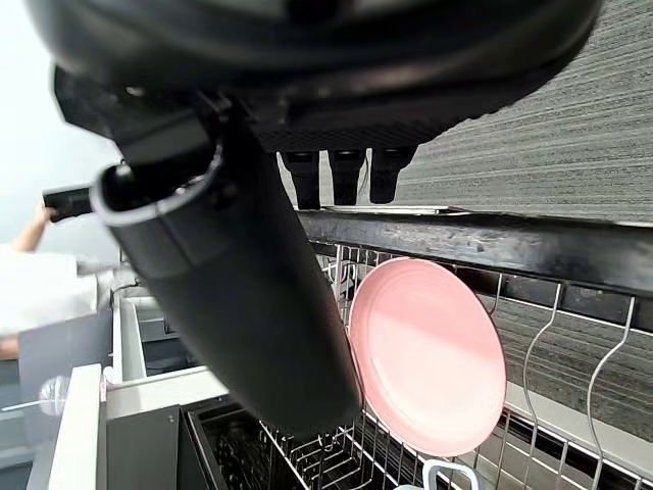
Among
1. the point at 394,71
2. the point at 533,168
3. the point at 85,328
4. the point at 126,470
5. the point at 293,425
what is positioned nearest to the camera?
the point at 394,71

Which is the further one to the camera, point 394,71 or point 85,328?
point 85,328

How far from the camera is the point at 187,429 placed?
1.490 feet

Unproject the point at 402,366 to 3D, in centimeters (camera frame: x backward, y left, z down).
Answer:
(-34.6, -7.9, 13.0)

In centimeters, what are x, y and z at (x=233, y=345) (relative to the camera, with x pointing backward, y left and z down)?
(-6.4, 2.0, 2.0)

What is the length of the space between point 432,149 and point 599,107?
1.275 feet

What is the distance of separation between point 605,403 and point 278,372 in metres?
0.765

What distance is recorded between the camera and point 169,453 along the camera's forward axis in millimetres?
419

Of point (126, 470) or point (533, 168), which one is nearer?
point (126, 470)

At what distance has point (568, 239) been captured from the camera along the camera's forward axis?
0.086 metres

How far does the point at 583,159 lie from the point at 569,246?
2.258 ft

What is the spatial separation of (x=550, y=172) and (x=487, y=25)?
76.1cm

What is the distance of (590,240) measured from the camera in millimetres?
83

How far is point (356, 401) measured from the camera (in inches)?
3.65

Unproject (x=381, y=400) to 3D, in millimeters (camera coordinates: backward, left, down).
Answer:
(-356, -57, 173)

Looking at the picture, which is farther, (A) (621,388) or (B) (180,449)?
(A) (621,388)

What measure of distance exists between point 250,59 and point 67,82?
0.095 feet

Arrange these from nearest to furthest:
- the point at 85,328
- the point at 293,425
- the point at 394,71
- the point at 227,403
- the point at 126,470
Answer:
the point at 394,71
the point at 293,425
the point at 126,470
the point at 227,403
the point at 85,328

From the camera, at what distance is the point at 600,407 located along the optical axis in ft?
1.882

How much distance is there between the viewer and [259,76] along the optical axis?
44 millimetres

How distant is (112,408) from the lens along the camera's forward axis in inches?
18.27

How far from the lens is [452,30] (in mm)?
39

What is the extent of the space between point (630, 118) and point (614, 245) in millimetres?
690
